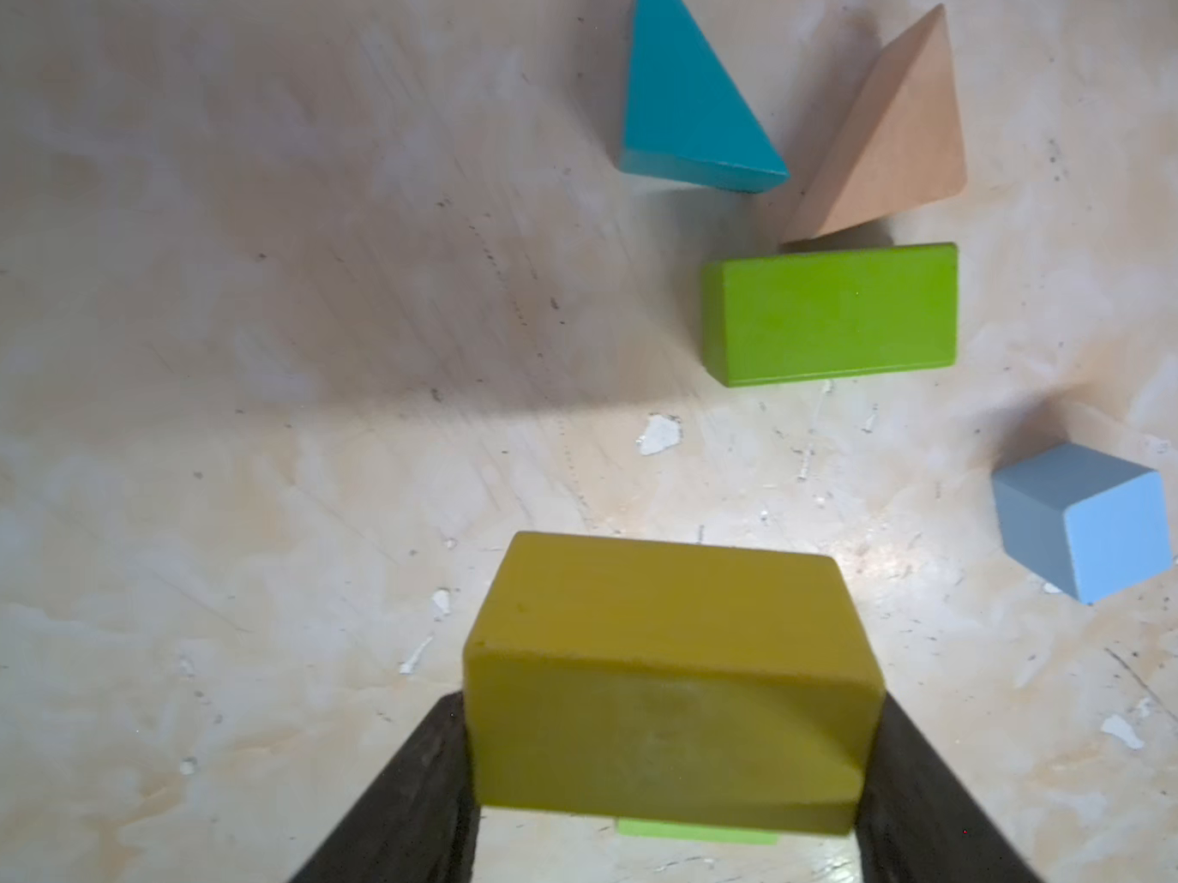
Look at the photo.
**Question:** Which way, closer to the camera or farther from it, must the larger yellow block at (672, 673) be carried to arrive at the small green block at (838, 312)?
**Answer:** Farther

**Question:** which way does the small green block at (838, 312) move in the image to get to the larger yellow block at (672, 673), up or down?
**Answer:** Down

